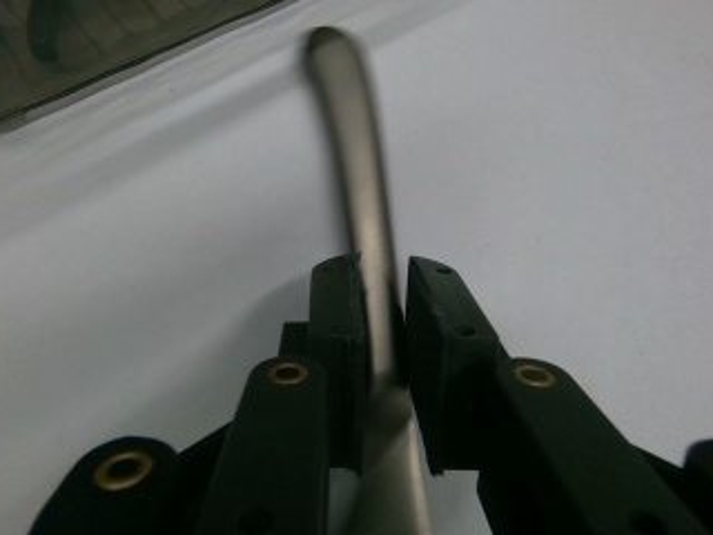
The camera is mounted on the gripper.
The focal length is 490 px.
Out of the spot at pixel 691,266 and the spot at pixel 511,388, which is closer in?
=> spot at pixel 511,388
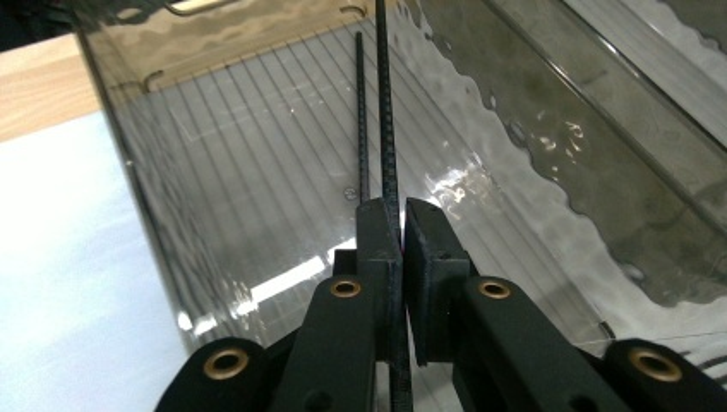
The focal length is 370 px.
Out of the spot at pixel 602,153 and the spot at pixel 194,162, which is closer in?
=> spot at pixel 602,153
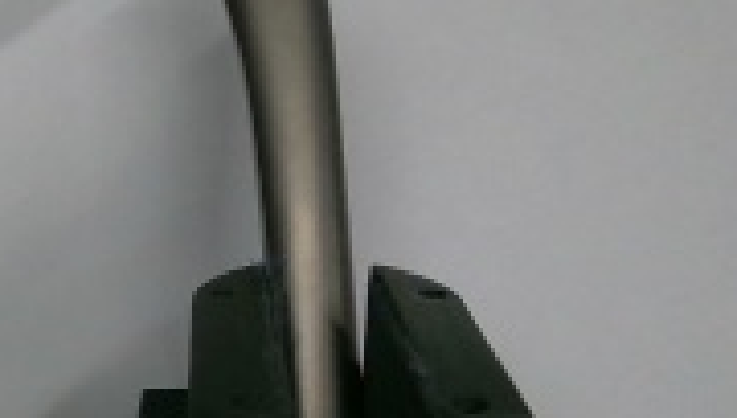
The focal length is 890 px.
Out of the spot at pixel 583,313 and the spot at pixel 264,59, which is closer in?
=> spot at pixel 264,59
